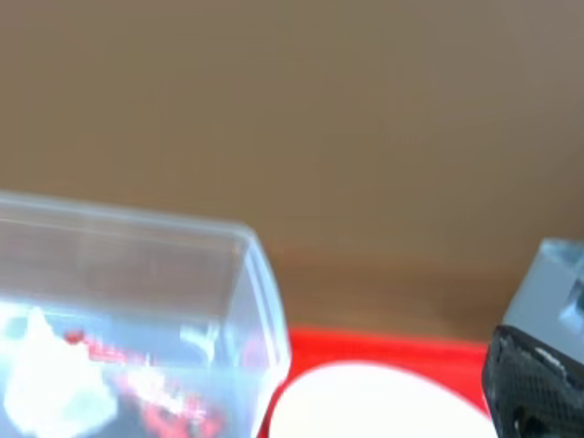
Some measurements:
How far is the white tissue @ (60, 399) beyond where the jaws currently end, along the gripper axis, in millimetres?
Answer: Approx. 125 millimetres
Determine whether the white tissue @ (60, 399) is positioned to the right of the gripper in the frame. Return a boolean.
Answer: False
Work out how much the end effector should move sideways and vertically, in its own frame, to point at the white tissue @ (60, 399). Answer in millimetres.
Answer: Left: 92 millimetres / down: 162 millimetres
